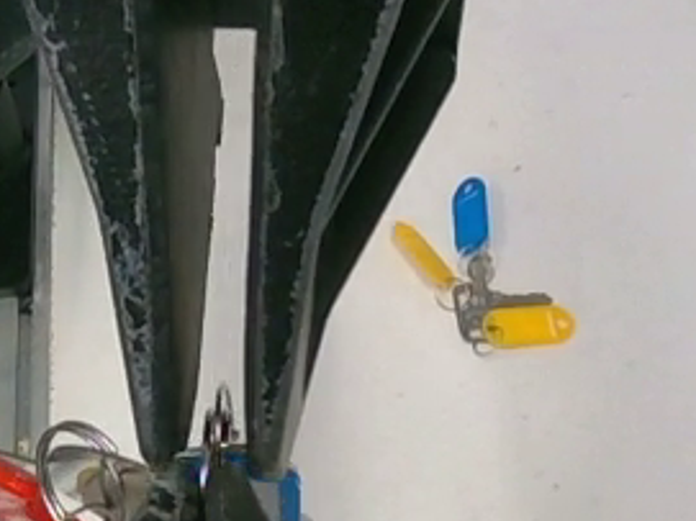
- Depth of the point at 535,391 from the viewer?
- 0.528 meters
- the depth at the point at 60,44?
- 0.121 meters
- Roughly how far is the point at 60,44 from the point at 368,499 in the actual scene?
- 0.400 meters
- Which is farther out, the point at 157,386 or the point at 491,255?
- The point at 491,255
